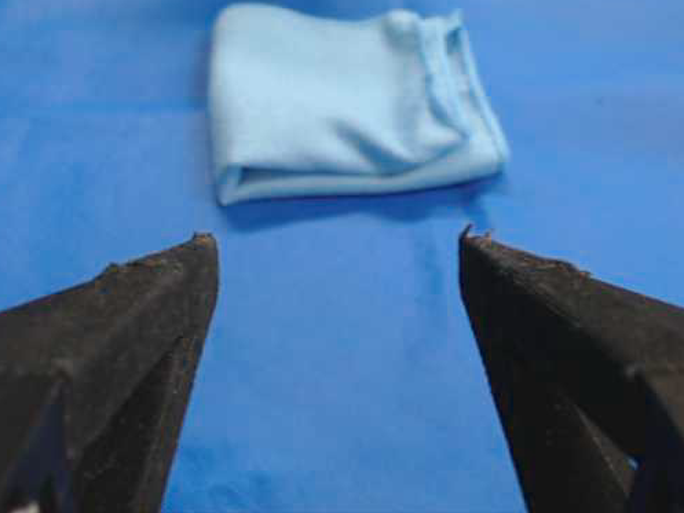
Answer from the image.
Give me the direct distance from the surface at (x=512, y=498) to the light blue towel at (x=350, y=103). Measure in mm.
231
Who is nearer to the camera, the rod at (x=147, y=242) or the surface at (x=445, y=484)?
rod not visible
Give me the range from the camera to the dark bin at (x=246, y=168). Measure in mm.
not in view
